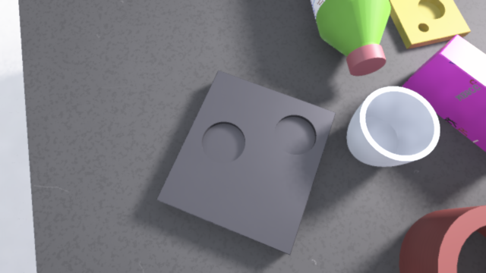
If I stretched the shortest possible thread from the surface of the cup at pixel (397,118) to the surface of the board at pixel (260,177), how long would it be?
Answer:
Roughly 1.3 cm
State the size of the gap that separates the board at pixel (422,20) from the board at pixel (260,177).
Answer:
Roughly 11.5 cm
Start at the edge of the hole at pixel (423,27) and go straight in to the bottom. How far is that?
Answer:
Roughly 0.7 cm
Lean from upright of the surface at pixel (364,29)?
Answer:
Roughly 58°
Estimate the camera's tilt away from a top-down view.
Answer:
Roughly 18°
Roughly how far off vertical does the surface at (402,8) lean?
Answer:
Roughly 90°
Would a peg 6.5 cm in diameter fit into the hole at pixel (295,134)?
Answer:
No
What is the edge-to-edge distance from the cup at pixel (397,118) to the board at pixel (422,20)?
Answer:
Roughly 8.4 cm
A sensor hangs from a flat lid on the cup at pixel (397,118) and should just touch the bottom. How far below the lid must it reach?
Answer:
Roughly 4.2 cm
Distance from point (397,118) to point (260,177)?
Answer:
Roughly 13.1 cm
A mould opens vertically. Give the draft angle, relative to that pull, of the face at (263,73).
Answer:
Roughly 90°
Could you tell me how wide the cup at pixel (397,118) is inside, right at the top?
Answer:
Roughly 5.2 cm
